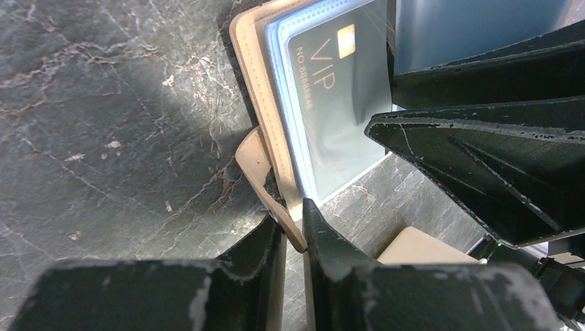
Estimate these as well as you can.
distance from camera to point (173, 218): 11.8 cm.
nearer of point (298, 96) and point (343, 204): Point (298, 96).
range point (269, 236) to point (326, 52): 7.1 cm.
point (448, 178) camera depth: 13.1 cm.
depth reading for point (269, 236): 9.4 cm.
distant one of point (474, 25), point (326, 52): Point (474, 25).
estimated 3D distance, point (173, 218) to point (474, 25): 16.2 cm.
